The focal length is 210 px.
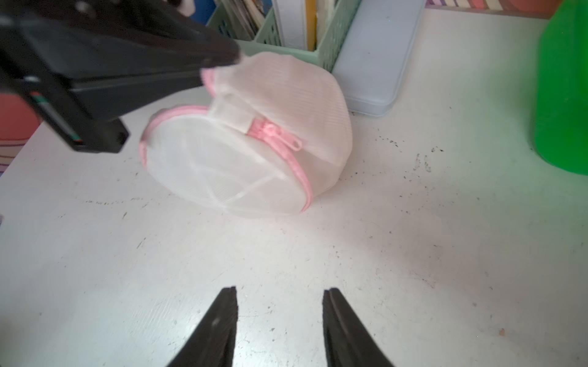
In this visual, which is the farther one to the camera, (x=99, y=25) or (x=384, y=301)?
(x=384, y=301)

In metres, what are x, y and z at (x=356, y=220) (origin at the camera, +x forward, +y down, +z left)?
(0.248, 0.042, -0.087)

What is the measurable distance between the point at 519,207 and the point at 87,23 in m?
0.37

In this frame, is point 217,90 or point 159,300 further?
point 159,300

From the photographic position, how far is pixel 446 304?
20.6 cm

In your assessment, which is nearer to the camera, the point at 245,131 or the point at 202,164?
the point at 245,131

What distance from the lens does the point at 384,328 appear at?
0.689 feet

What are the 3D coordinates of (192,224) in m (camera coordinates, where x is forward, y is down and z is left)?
(0.290, 0.054, 0.129)

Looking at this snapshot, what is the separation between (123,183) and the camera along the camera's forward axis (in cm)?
33.8

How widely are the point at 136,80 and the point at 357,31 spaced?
0.31 metres

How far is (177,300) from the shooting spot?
0.856 ft

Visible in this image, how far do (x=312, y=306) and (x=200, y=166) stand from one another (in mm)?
184

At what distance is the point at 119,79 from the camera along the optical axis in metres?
0.11

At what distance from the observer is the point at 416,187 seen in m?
0.25

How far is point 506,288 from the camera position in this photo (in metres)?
0.20

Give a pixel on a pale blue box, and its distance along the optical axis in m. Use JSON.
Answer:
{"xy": [375, 63], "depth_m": 0.276}

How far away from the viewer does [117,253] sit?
300 millimetres

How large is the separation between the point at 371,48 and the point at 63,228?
541 mm
